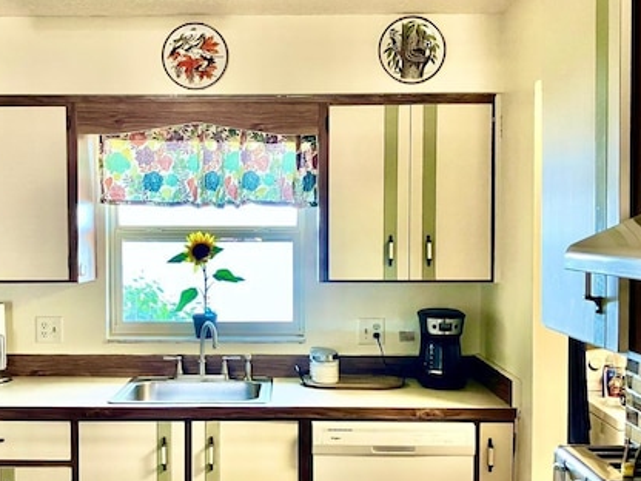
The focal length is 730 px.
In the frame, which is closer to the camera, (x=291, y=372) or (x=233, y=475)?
(x=233, y=475)

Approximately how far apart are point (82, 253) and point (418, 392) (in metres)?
1.47

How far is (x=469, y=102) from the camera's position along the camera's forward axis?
9.73 feet

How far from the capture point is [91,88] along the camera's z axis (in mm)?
2940

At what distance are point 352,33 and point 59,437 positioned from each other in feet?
6.34

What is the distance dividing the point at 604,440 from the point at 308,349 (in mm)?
1286

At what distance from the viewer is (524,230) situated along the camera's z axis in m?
2.66

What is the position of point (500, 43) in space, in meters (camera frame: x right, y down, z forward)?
(0.71, -0.78, 2.99)

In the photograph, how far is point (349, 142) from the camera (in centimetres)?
295

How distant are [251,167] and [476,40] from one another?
104 cm

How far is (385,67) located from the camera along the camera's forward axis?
299 cm

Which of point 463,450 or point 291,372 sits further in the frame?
point 291,372

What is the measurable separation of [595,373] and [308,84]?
1790mm

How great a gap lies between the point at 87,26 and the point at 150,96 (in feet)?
1.25

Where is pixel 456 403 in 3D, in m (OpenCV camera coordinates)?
(0.51, 0.61, 2.75)

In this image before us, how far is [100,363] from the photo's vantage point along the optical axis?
316cm

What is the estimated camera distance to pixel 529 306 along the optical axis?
8.52ft

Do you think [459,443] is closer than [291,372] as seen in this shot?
Yes

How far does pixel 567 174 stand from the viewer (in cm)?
160

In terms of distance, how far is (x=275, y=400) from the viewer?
2.77 meters

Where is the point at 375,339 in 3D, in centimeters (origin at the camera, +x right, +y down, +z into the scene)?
(24, 44, 323)
